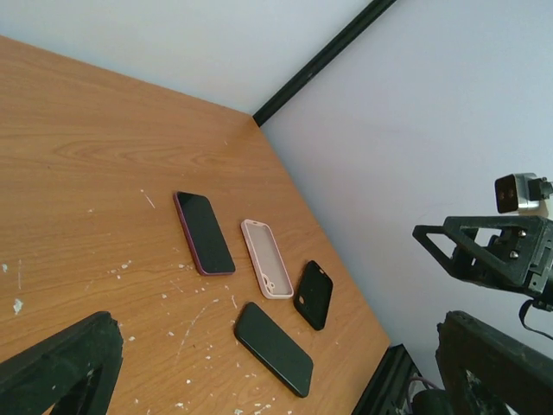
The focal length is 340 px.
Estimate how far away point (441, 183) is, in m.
0.768
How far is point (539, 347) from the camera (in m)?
0.676
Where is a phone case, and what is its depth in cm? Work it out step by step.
Location: (273, 280)
Opposite edges: (251, 219), (280, 298)
Size in pixels = √((280 − 251)² + (298 − 219)²) = 84 px
Physical size ≈ 15.7 cm
Distance = focal length × physical size / size in pixels = 340 × 15.7 / 84 = 63.5 cm
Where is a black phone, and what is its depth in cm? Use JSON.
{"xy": [268, 341], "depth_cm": 49.2}
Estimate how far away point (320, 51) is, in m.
0.882
